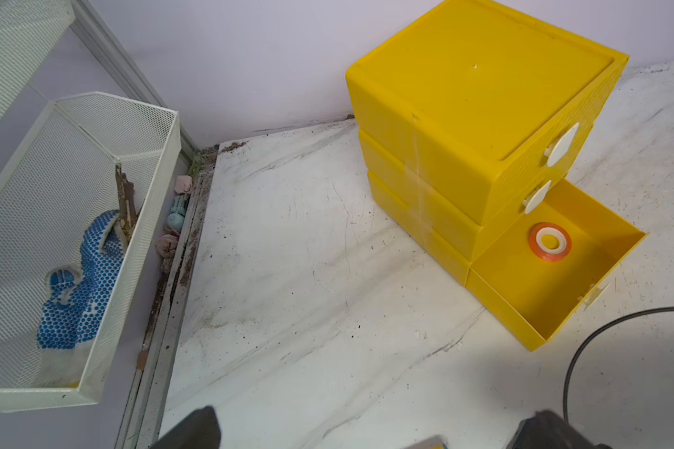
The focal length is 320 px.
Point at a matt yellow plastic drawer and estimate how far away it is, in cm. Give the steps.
Position in the image: (481, 94)
Opposite edges: (414, 172), (538, 20)
Size in pixels = sqrt((538 - 414)^2 + (172 - 20)^2) = 196 px
Physical size ≈ 19.3 cm
Distance = focal length * physical size / size in pixels = 320 * 19.3 / 196 = 31.5 cm
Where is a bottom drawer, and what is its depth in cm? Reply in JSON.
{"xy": [532, 291], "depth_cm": 42.9}
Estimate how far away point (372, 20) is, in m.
0.51
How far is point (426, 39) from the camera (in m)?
0.35
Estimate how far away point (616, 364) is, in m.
0.38
